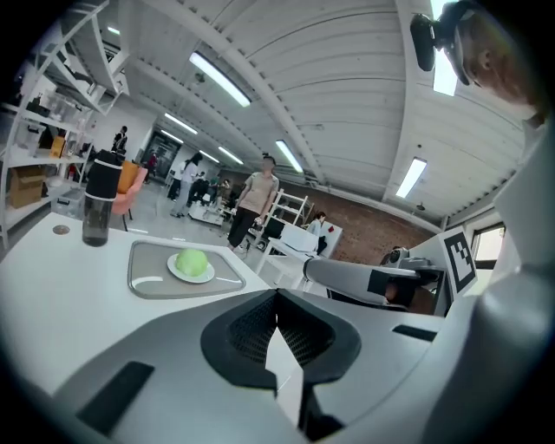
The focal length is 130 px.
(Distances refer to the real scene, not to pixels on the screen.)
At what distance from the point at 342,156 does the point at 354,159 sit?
0.907 feet

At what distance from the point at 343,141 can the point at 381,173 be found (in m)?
1.102

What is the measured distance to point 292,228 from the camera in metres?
1.572

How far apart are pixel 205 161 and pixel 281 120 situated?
450.3cm

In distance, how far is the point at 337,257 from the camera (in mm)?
3414

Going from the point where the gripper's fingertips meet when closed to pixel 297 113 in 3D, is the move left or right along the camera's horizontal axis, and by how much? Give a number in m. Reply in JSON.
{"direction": "right", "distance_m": 0.386}

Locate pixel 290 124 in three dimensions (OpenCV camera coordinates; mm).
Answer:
(272, -1887, 2169)

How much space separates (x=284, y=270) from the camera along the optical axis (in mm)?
1402

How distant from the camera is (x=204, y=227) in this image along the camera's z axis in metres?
3.091

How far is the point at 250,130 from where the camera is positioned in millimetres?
3125

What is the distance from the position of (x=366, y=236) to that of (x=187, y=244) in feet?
12.759

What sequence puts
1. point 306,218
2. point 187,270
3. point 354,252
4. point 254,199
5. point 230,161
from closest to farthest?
1. point 187,270
2. point 254,199
3. point 354,252
4. point 306,218
5. point 230,161

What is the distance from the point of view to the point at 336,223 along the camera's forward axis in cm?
365.2

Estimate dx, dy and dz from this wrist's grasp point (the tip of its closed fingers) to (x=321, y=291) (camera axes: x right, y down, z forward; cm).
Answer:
(100.4, 149.4, 253.3)

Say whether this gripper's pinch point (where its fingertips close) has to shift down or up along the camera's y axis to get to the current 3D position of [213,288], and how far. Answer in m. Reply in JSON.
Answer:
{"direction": "down", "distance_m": 0.147}

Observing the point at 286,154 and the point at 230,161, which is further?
the point at 230,161

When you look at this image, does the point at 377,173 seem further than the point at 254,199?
Yes

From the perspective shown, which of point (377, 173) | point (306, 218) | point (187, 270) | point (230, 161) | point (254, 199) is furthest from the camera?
point (230, 161)

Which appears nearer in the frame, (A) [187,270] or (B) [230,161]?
(A) [187,270]

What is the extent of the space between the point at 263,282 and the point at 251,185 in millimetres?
1684

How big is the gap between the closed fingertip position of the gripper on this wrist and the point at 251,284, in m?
0.431

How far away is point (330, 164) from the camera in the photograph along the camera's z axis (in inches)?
121.30

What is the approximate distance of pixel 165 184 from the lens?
465.5 centimetres

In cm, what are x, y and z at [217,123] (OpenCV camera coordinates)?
(-176.3, -298.6, 320.6)

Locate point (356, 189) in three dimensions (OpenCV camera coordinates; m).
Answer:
(2.448, -1.003, 3.544)

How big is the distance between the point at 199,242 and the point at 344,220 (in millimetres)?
3699

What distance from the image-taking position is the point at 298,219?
4.197 metres
